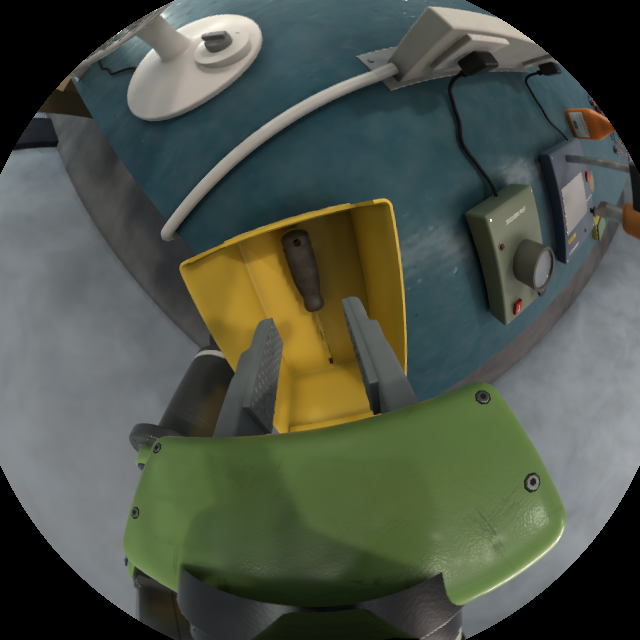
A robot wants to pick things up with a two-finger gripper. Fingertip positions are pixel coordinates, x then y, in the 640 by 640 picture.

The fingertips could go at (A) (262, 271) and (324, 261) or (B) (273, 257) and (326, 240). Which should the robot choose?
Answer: B

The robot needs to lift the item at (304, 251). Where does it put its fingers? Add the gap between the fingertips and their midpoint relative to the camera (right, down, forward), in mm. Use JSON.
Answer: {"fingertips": [[284, 274], [326, 262]], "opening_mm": 52, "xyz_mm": [-18, -62, 248]}

